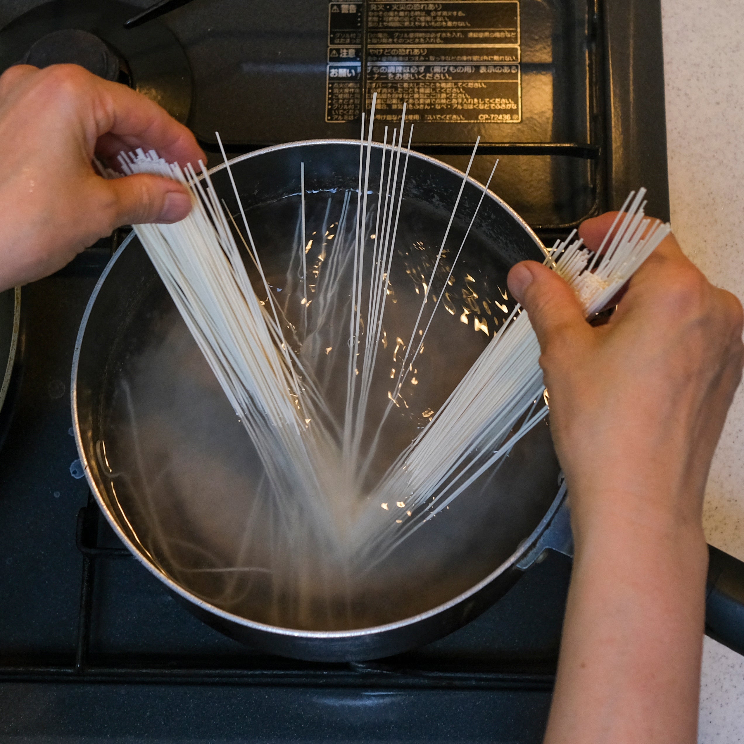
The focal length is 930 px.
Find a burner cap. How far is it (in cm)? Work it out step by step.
Location: (74, 53)
Endpoints: (29, 47), (117, 59)
Span in the image = sqrt((117 - 29)**2 + (59 - 47)**2) = 89 px
True span ~ 4.6 cm
Depth = focal length * true span / span in the image = 930 * 4.6 / 89 = 48.1 cm
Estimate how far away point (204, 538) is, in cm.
45.5
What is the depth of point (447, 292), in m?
0.486
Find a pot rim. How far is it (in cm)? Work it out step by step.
Location: (182, 588)
Endpoints: (225, 163), (326, 638)
Span in the image = sqrt((326 - 225)**2 + (638 - 163)**2) = 486 px
True span ~ 20.0 cm
Depth = focal length * true span / span in the image = 930 * 20.0 / 486 = 38.3 cm
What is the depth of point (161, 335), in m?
0.484
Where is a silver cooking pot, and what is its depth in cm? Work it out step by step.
Location: (152, 306)
Endpoints: (219, 176), (429, 640)
Span in the image = sqrt((429 - 219)**2 + (640 - 176)**2) = 509 px
True span ~ 25.0 cm
Depth = focal length * true span / span in the image = 930 * 25.0 / 509 = 45.7 cm
